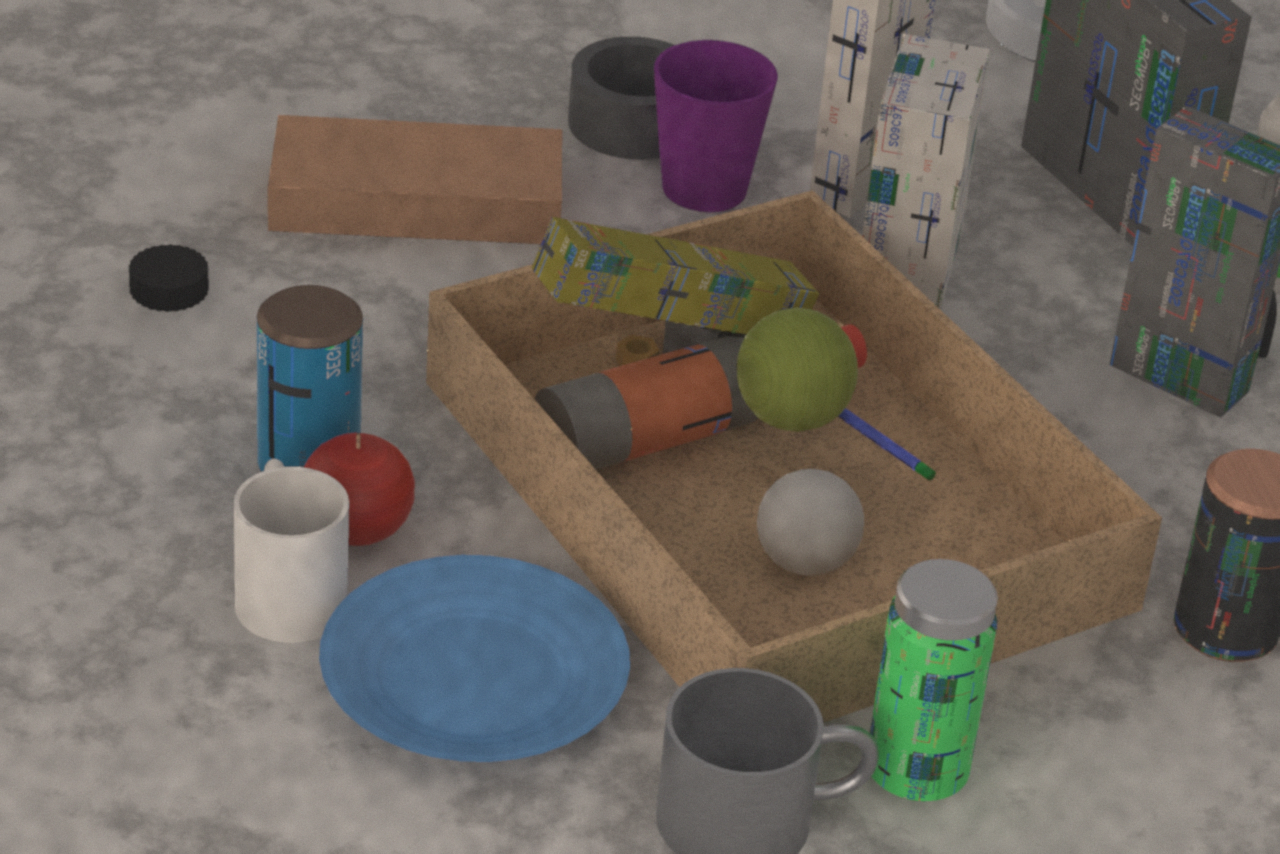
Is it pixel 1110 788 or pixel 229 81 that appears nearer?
pixel 1110 788

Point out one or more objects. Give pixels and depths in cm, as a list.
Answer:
- jar [933, 679]: 173.4 cm
- box [1202, 262]: 206.7 cm

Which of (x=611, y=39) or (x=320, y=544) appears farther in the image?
(x=611, y=39)

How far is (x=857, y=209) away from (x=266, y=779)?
28.78 inches

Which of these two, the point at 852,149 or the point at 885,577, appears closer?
the point at 885,577

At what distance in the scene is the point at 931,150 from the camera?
211.9 centimetres

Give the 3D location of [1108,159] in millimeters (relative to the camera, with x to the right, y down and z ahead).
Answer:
(344, -196, 2279)

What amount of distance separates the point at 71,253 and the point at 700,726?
25.88 inches

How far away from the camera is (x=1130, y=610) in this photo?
194.3cm

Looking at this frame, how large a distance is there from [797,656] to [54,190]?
0.742 meters

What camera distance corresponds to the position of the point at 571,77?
91.88 inches

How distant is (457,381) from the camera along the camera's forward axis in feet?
6.688

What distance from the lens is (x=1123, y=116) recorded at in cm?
224.9

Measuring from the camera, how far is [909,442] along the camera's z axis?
206.6 centimetres

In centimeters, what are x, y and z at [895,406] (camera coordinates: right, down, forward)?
(17.3, -1.4, 209.7)

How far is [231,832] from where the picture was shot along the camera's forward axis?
1740mm

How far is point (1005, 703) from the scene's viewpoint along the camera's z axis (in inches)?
73.67

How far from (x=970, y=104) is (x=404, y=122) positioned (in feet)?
1.404
